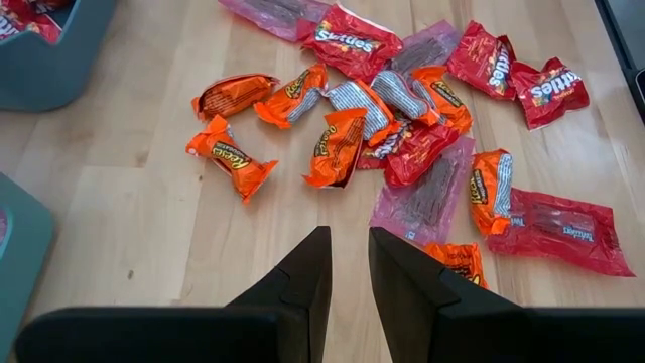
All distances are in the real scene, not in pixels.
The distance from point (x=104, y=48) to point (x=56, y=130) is 9.0 cm.
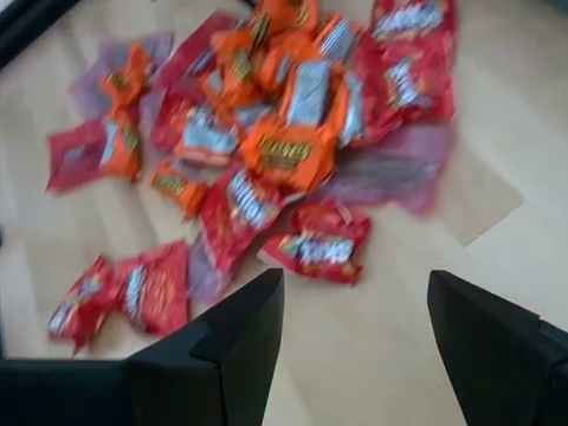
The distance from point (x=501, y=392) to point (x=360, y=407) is 17.8 cm.
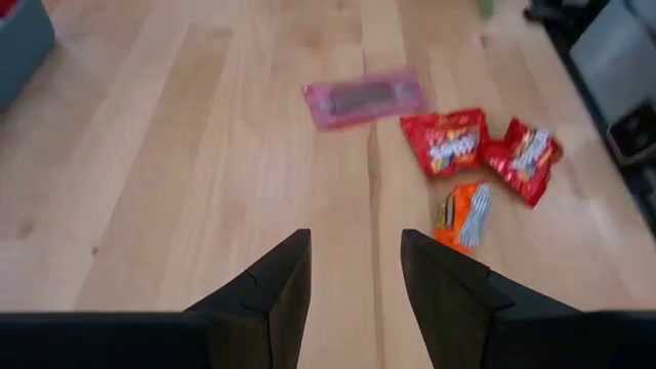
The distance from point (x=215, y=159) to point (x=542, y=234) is 26.5 cm.
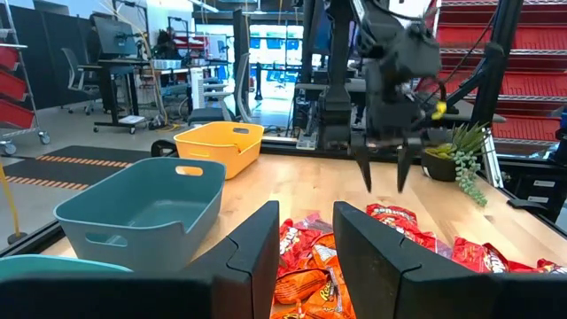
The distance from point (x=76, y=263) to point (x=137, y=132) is 385.3 cm.
